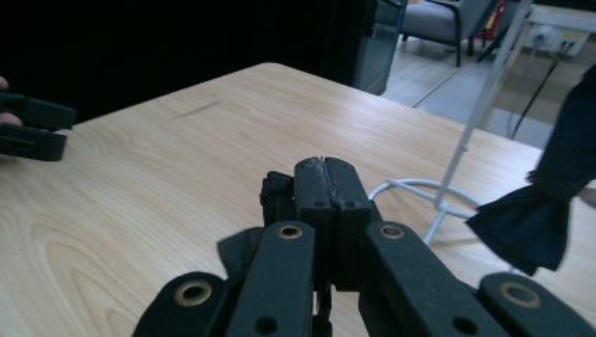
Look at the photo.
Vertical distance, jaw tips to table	0.131 meters.
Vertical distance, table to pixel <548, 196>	0.100 meters.
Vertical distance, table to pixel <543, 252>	0.070 meters.
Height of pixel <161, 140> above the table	0.000 meters.
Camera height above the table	0.204 meters.
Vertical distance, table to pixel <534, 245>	0.072 meters.
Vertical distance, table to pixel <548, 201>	0.097 meters.
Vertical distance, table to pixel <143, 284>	0.000 meters.
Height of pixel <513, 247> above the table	0.066 meters.
